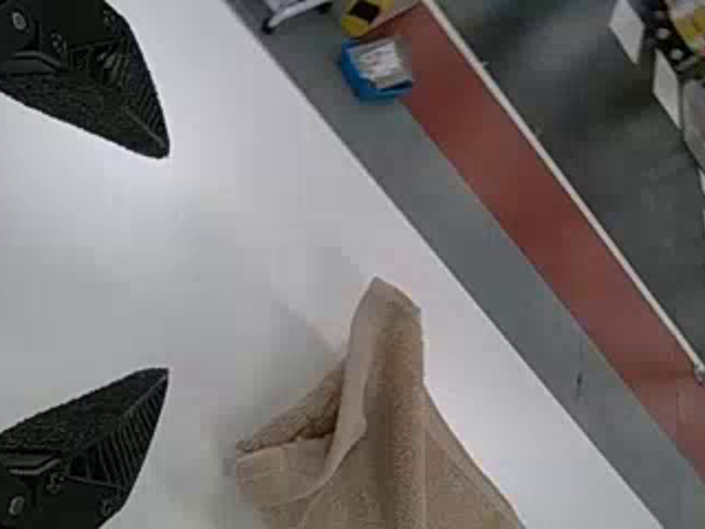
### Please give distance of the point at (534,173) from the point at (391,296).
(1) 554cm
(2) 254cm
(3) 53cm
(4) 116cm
(2) 254cm

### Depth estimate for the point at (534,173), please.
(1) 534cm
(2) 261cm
(2) 261cm

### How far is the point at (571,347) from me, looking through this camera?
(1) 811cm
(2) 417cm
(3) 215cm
(3) 215cm

